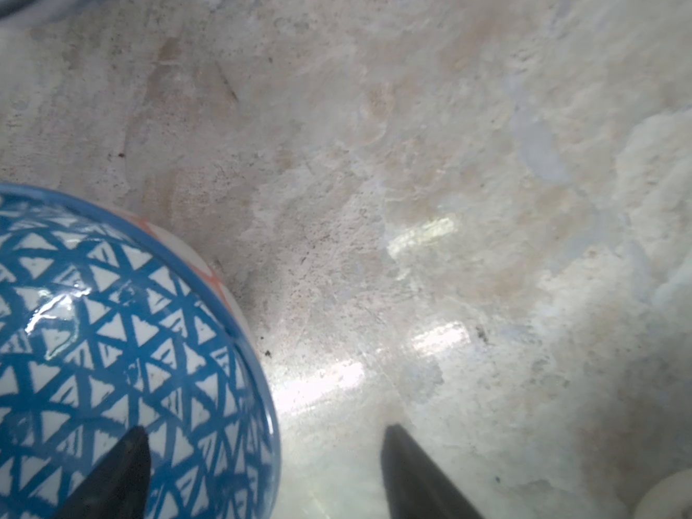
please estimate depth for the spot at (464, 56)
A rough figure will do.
Estimated at 11 cm.
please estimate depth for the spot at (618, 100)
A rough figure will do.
Estimated at 12 cm.
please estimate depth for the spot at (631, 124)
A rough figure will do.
Estimated at 13 cm.
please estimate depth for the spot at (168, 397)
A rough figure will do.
Estimated at 12 cm.
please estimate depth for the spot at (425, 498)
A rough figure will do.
Estimated at 8 cm.
